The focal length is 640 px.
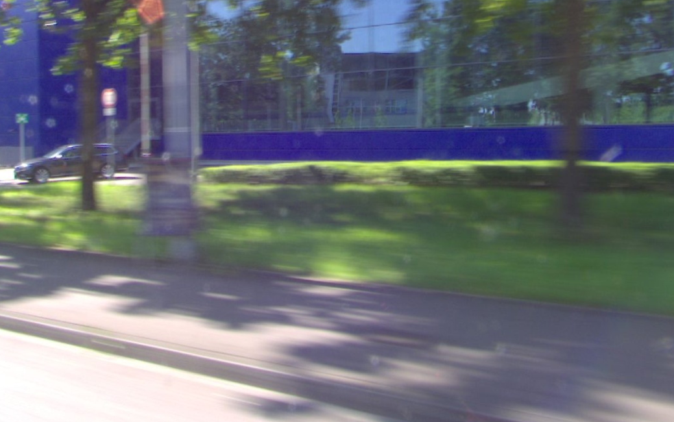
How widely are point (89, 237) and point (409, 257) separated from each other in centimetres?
471

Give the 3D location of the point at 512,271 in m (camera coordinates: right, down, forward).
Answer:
(1.77, 0.58, 6.87)

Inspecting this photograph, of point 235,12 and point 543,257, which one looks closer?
point 543,257

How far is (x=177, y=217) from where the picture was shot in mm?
7270

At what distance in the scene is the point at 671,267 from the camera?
7.21 metres

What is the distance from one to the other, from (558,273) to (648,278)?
0.90m

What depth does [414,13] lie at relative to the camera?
49.3ft

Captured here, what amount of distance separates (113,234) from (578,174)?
6655 mm

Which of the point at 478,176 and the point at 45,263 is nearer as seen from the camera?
the point at 45,263

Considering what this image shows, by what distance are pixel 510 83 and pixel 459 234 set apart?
37922mm

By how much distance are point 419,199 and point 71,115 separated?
93.7 ft

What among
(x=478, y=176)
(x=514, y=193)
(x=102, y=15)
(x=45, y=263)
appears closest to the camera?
(x=45, y=263)

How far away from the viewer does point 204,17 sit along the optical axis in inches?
669

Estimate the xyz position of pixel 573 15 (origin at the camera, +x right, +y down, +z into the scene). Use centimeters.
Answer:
(330, -266, 920)

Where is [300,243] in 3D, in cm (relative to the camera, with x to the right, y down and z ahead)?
(-48, 40, 825)

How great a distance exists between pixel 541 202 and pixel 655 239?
139 inches

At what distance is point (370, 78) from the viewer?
108ft

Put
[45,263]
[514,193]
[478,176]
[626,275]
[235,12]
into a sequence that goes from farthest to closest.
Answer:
[478,176] → [514,193] → [235,12] → [45,263] → [626,275]

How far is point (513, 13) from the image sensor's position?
1587cm

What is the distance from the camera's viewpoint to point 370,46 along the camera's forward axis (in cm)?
3271

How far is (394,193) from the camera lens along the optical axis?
14.9m

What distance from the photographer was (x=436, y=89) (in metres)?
47.6

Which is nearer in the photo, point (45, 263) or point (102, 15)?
point (45, 263)
